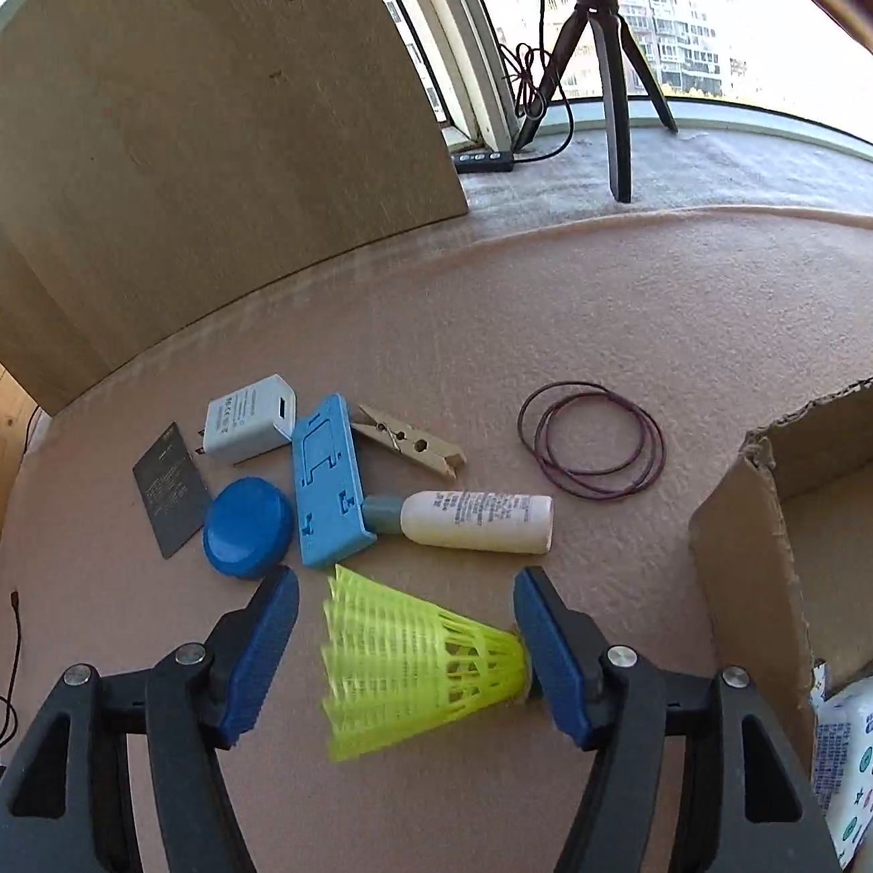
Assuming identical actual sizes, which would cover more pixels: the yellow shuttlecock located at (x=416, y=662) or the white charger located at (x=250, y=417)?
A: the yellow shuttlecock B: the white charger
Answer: A
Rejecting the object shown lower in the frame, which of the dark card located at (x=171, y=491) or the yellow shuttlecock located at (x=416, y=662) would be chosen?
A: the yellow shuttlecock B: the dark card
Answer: B
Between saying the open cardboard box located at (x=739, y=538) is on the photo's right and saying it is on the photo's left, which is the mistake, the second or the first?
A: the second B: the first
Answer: A
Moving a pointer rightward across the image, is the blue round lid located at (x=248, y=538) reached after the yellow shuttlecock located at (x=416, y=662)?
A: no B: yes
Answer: A
